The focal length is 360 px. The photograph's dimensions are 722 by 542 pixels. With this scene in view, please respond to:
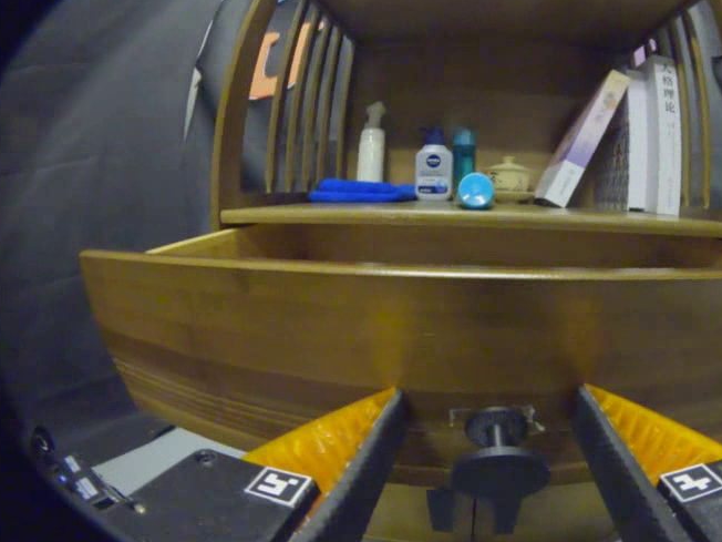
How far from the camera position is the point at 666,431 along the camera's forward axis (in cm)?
7.1

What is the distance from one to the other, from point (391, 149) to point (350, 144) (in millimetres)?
79

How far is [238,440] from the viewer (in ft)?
0.658

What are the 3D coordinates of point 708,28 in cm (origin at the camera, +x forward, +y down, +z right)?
(41.6, -90.9, 95.3)

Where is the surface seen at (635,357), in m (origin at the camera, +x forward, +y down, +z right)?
(0.111, 0.045, 0.109)

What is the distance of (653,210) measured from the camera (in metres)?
0.332

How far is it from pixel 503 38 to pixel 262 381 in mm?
692

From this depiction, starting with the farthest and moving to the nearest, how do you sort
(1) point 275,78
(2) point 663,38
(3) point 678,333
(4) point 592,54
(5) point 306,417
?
(1) point 275,78 > (4) point 592,54 > (2) point 663,38 > (5) point 306,417 > (3) point 678,333

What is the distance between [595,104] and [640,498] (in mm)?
477

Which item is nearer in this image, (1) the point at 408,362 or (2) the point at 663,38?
(1) the point at 408,362

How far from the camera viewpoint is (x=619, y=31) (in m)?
0.336

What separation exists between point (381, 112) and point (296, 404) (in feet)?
1.859

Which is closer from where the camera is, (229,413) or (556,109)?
(229,413)

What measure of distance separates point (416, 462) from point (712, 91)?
1.216 metres

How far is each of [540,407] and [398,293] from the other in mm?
85

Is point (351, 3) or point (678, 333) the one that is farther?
point (351, 3)

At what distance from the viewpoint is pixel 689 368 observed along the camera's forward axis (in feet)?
0.340

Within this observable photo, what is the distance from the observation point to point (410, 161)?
0.604 m

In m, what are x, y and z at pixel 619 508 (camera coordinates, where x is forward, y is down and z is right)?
(0.058, 0.081, 0.061)

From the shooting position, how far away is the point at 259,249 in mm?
362

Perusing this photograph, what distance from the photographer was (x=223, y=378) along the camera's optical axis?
182 millimetres

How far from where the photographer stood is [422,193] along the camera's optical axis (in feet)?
1.866

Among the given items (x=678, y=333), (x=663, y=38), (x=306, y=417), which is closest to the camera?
(x=678, y=333)
